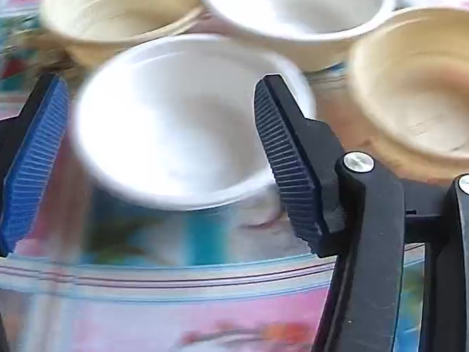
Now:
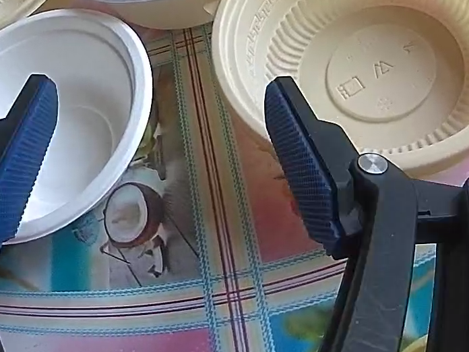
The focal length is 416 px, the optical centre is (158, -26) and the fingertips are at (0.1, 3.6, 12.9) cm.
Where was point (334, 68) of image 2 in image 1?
[406, 115]
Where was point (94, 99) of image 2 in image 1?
[233, 113]
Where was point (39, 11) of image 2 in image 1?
[190, 32]
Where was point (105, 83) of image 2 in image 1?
[244, 102]
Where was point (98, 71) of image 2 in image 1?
[245, 90]
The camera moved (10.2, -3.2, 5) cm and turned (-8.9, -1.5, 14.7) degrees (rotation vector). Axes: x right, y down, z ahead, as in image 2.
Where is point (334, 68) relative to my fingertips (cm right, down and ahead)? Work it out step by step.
Match in image 1: (406, 115)
Lens distortion: too large to triangulate
Depth by eye ≈ 18.6 cm
Right of the camera ≈ 8.6 cm
Down from the camera ≈ 4.6 cm
From the fingertips = (right, down, depth) - fingertips = (8.6, 4.6, 18.6) - (0.1, 3.6, 12.9) = (8.5, 1.0, 5.7) cm
Is that point where the fingertips would close? no
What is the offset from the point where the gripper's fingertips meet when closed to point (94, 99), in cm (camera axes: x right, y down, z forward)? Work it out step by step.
Match in image 1: (233, 113)
Lens distortion: small
Corrected for the turn = (233, 113) rotated by (8.9, 1.5, -14.7) degrees = (265, 22)
Shift in x = 265 - 94 = 171 px
Pixels from centre = 265 - 158 = 107 px
Depth = (focal length × move right - pixels from centre × move ahead) / shift = (416 × 10.2 - 107 × 5) / 171 = (4243.2 - 535) / 171 = 3708.2 / 171 = 21.7 cm
Right of the camera ≈ -3.5 cm
Down from the camera ≈ 6.7 cm
From the fingertips = (right, down, depth) - fingertips = (-3.5, 6.7, 21.7) - (0.1, 3.6, 12.9) = (-3.6, 3.1, 8.8) cm
Is that point where the fingertips would close? no
